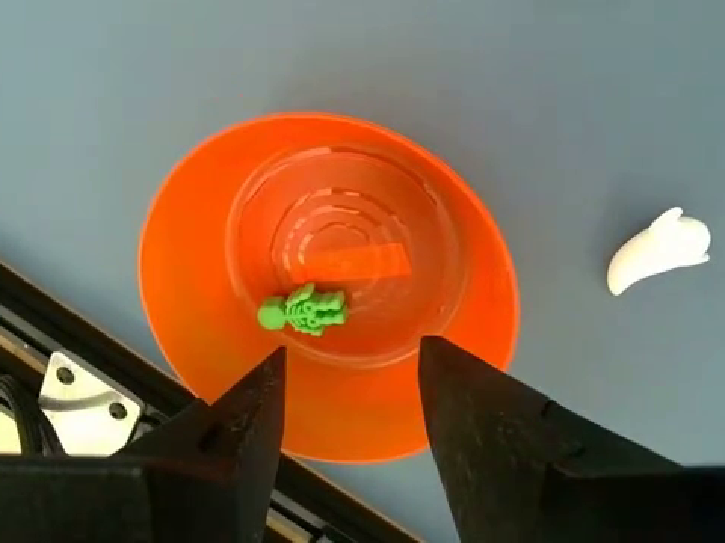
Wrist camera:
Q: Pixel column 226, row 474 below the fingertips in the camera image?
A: yes
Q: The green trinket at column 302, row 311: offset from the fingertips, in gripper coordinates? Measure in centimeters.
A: left: 0.8 centimeters / down: 2.0 centimeters / forward: 7.4 centimeters
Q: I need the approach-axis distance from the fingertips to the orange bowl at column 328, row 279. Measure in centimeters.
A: 8.2 centimeters
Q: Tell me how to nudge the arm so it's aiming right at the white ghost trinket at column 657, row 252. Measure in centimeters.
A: right: 10.1 centimeters / up: 1.2 centimeters
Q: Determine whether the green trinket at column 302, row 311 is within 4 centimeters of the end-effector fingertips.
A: no
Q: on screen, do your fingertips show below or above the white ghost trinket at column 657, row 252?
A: below
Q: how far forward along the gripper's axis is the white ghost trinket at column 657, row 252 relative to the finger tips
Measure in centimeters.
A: 4.6 centimeters
